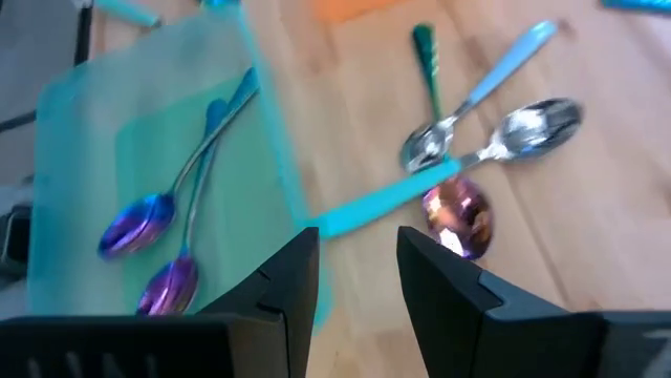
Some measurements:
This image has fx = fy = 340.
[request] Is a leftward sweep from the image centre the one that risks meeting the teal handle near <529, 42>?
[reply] no
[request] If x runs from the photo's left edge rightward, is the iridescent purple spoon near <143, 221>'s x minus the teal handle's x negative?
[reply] yes
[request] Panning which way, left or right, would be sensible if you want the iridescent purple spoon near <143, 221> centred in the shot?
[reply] left
